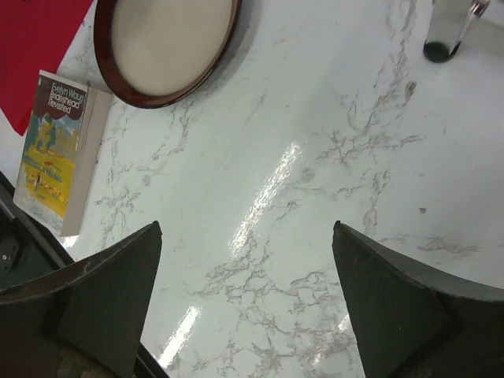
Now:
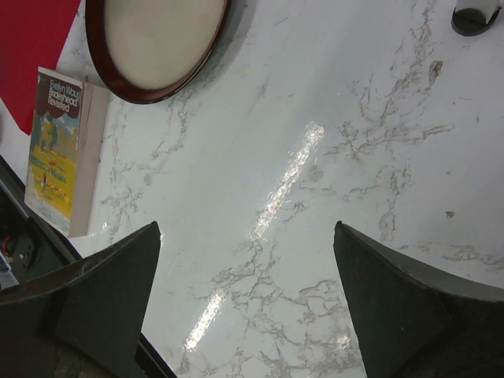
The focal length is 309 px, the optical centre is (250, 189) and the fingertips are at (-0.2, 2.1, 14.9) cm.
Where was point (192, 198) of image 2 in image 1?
[190, 197]
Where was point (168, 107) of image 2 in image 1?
[170, 113]
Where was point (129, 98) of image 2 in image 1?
[133, 102]
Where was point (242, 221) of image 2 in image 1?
[238, 219]
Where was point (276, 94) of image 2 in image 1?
[274, 104]
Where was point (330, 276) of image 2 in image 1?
[319, 267]
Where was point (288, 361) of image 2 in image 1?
[278, 350]
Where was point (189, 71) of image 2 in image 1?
[194, 80]
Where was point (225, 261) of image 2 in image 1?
[220, 257]
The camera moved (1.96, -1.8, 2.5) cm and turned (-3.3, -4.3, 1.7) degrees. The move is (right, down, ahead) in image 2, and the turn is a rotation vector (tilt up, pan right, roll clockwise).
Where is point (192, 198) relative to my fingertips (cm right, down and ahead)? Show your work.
In image 1: (190, 197)
Lens distortion: small
Without the rotation = (190, 197) rotated by (3.3, 4.3, -1.7) degrees = (214, 181)
Shift in x = 214 - 192 = 22 px
Pixels from centre = 214 - 250 = -36 px
Depth = (focal length * move right - pixels from centre * move ahead) / shift = (309 * 1.96 - (-36) * 2.5) / 22 = (605.64 - (-90)) / 22 = 695.64 / 22 = 31.6 cm
Right of the camera = (x - centre x) * depth / focal length = (192 - 250) * 31.6 / 309 = -5.9 cm
Down from the camera = (y - centre y) * depth / focal length = (198 - 189) * 31.6 / 309 = 0.9 cm
Offset = (right, down, depth) - fingertips = (-5.9, 0.9, 31.6) - (-0.2, 2.1, 14.9) = (-5.7, -1.2, 16.7) cm
If I closed now, would that point be between the fingertips? no
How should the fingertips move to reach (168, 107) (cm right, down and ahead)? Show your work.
In image 1: (170, 113)
Lens distortion: small
Without the rotation = (170, 113) rotated by (3.3, 4.3, -1.7) degrees = (191, 97)
Shift in x = 191 - 168 = 23 px
Pixels from centre = 191 - 250 = -59 px
Depth = (focal length * move right - pixels from centre * move ahead) / shift = (309 * 1.96 - (-59) * 2.5) / 23 = (605.64 - (-147.5)) / 23 = 753.14 / 23 = 32.7 cm
Right of the camera = (x - centre x) * depth / focal length = (168 - 250) * 32.7 / 309 = -8.7 cm
Down from the camera = (y - centre y) * depth / focal length = (107 - 189) * 32.7 / 309 = -8.7 cm
Offset = (right, down, depth) - fingertips = (-8.7, -8.7, 32.7) - (-0.2, 2.1, 14.9) = (-8.5, -10.8, 17.8) cm
If I closed now, would that point be between the fingertips? no
